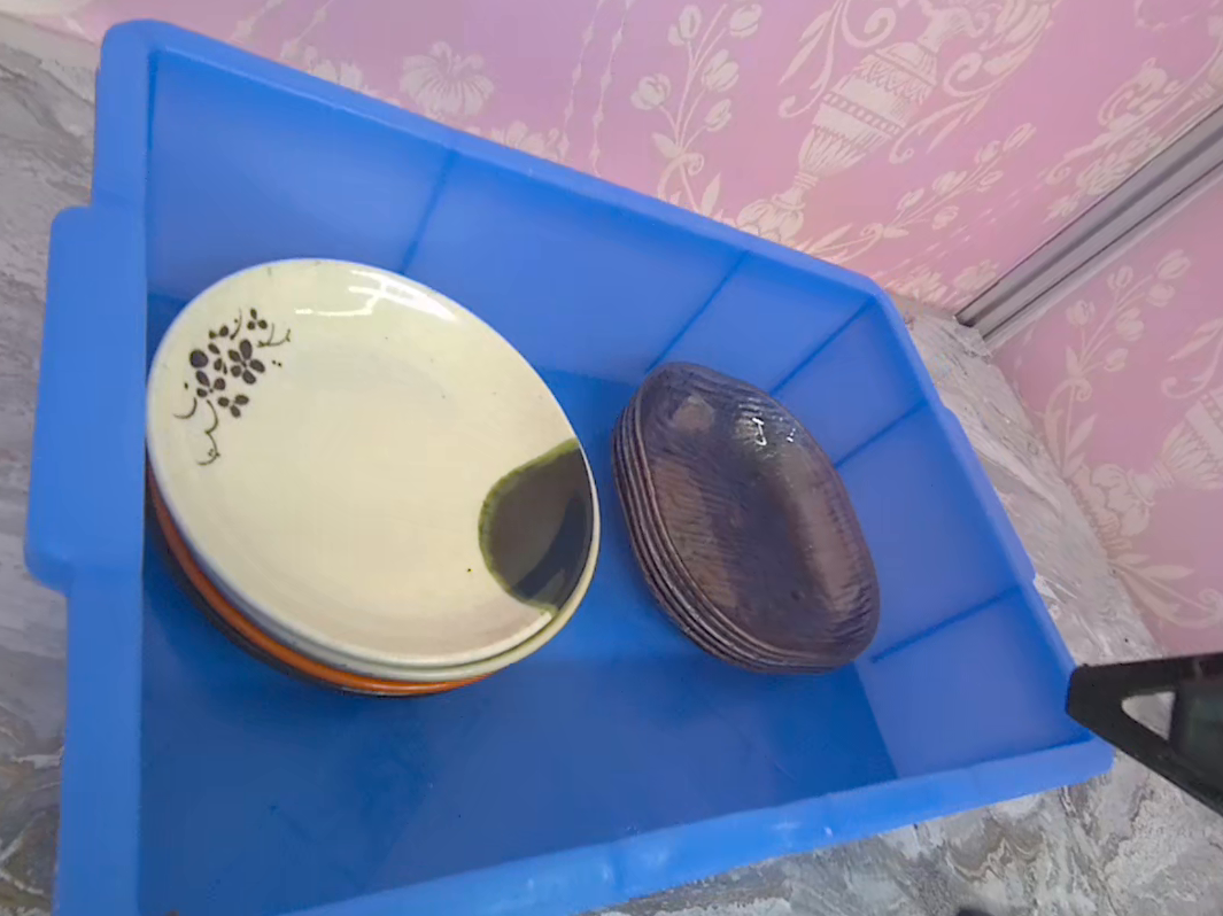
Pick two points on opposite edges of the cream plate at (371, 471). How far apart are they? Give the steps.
Physical size ≈ 14.9 cm
Edges: (238, 272), (494, 655)
Size in pixels = √((494 − 238)² + (655 − 272)²) = 461 px
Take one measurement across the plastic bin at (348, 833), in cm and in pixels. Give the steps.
Physical size ≈ 24.0 cm
Edges: (373, 101), (596, 909)
Size in pixels = √((596 − 373)² + (909 − 101)²) = 838 px
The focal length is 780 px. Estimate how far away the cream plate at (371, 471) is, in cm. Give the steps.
Distance from the camera = focal length × physical size / size in pixels = 780 × 14.9 / 461 = 25.2 cm
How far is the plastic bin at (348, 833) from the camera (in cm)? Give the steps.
Distance from the camera = focal length × physical size / size in pixels = 780 × 24.0 / 838 = 22.3 cm
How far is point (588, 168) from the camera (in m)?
0.505
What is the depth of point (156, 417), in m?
0.225
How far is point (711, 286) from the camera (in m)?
0.369
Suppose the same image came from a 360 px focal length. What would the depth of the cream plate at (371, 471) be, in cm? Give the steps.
Distance from the camera = focal length × physical size / size in pixels = 360 × 14.9 / 461 = 11.6 cm
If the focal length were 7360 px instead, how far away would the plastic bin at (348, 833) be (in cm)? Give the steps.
Distance from the camera = focal length × physical size / size in pixels = 7360 × 24.0 / 838 = 210.8 cm
